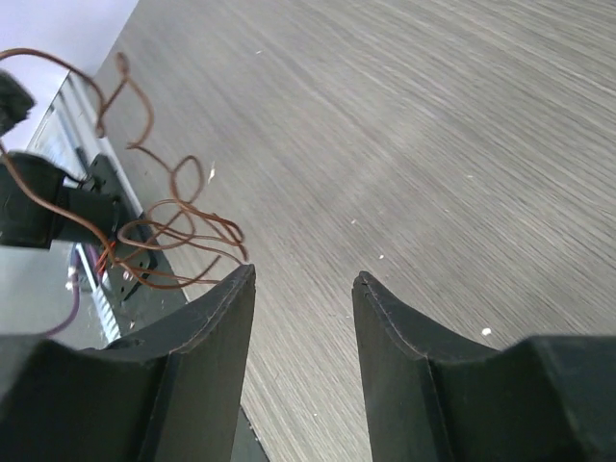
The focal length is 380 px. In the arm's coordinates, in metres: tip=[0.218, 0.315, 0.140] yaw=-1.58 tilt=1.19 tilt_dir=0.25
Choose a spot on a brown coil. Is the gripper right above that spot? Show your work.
Brown coil: pixel (227, 233)
Spot straight below the gripper: (404, 294)
Gap right in the image ≈ -0.163 m
Gap up in the image ≈ 0.061 m
Image right, in the arm's axes = (cos(yaw), sin(yaw)) = (cos(-1.58), sin(-1.58)) = (-0.009, -1.000)
Image up, in the arm's axes = (-sin(yaw), cos(yaw)) = (1.000, -0.009)
Move = gap right × image right + gap up × image up = -0.163 × (-0.009, -1.000) + 0.061 × (1.000, -0.009) = (0.062, 0.162) m
Target = tip + move = (0.218, 0.315) + (0.062, 0.162) = (0.280, 0.477) m
Distance to move = √(0.062² + 0.162²) = 0.173 m
Lined up (within 0.02 m)? 0.173 ≥ 0.02, so no
